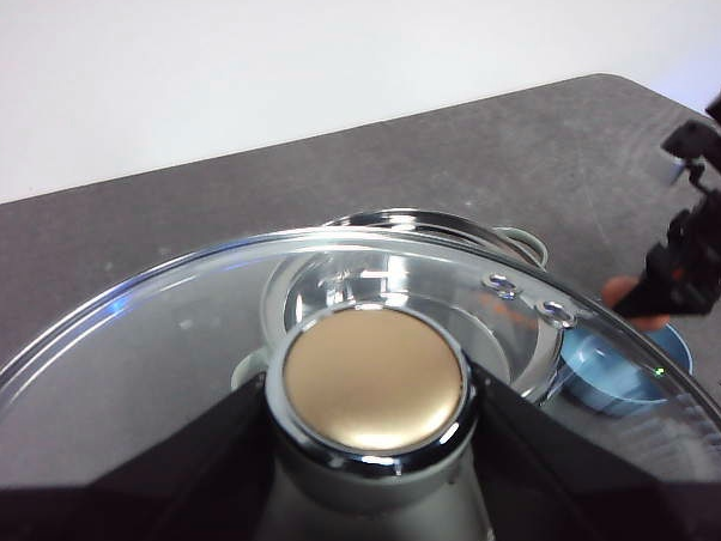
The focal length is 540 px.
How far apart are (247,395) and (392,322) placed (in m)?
0.033

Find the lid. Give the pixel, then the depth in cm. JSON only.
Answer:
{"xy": [159, 356], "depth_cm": 18.0}

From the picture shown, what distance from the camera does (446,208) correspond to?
751 millimetres

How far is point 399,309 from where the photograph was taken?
116 mm

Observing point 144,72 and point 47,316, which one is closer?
point 47,316

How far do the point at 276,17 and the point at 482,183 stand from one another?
1.224ft

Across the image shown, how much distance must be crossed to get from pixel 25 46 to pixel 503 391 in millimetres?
751

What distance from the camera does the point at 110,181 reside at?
0.806 metres

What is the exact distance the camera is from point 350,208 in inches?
29.48

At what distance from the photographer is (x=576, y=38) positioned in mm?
1021

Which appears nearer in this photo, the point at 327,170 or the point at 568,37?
the point at 327,170

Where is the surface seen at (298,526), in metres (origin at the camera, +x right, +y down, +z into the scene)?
(-0.012, 0.051, 0.110)

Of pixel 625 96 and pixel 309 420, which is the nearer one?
pixel 309 420

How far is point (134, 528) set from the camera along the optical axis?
65 millimetres

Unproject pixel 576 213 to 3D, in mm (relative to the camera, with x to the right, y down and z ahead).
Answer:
(297, -78, 743)

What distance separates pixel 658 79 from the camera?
47.25 inches

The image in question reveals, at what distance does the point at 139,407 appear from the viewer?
0.171 m

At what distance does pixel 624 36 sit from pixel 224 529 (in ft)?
4.033
